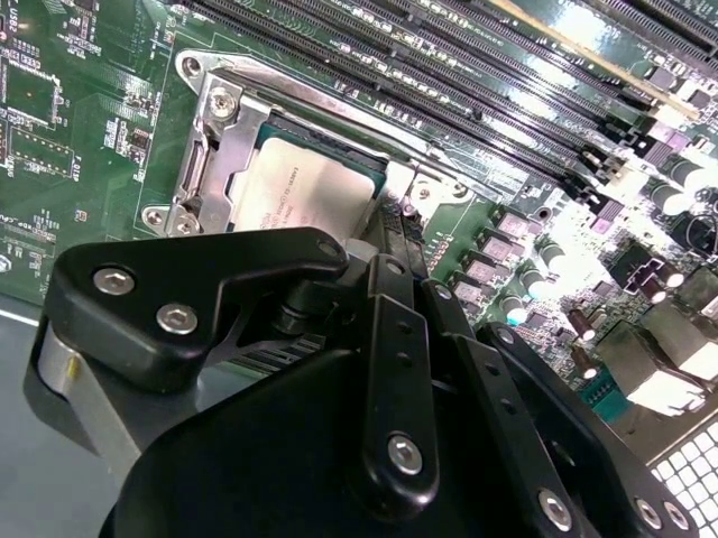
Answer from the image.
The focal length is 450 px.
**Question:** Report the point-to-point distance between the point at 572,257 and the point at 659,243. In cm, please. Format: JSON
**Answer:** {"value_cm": 3.1}

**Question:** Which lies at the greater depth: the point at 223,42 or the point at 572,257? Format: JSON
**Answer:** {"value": "point at 572,257"}

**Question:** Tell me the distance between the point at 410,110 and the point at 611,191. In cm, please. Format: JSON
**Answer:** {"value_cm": 6.7}

